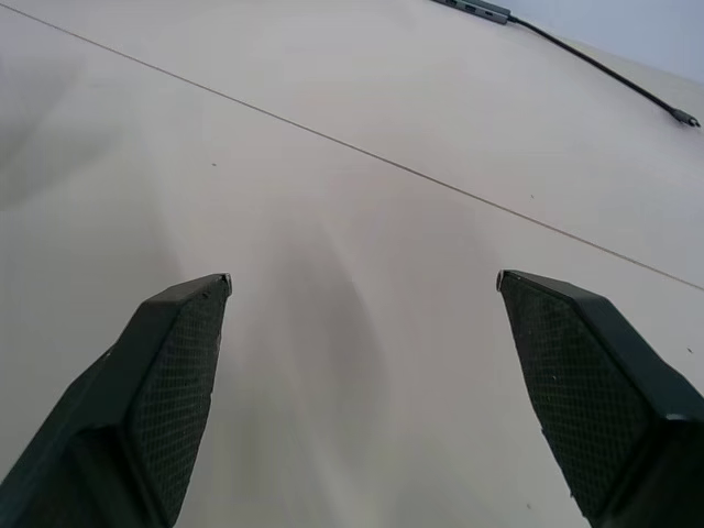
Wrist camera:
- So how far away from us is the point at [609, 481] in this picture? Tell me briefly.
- Its depth is about 2.5 inches.
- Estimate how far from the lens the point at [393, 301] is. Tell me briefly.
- 6.6 inches from the camera.
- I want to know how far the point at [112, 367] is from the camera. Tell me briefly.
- Close to 2.4 inches.
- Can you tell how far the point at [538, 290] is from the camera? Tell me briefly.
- Maybe 3.4 inches.
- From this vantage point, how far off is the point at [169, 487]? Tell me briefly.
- Roughly 2.6 inches from the viewpoint.
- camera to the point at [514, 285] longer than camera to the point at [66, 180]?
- nope
